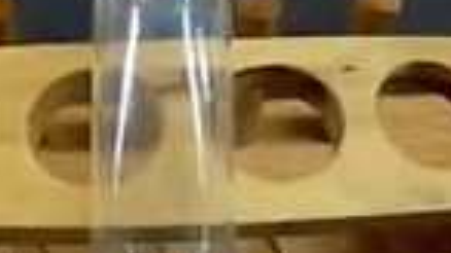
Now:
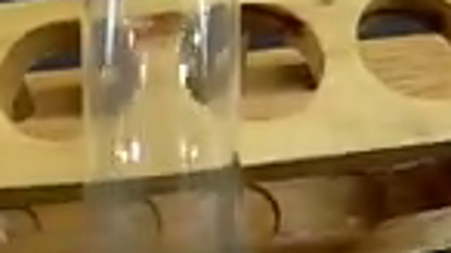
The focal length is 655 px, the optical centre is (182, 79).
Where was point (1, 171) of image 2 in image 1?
[24, 211]
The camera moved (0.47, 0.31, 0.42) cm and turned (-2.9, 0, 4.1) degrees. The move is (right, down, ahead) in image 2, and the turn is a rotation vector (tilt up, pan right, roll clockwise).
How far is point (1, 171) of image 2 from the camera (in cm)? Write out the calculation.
Same point in image 1: (24, 211)
Lens distortion: too large to triangulate
Estimated depth ≈ 9.5 cm
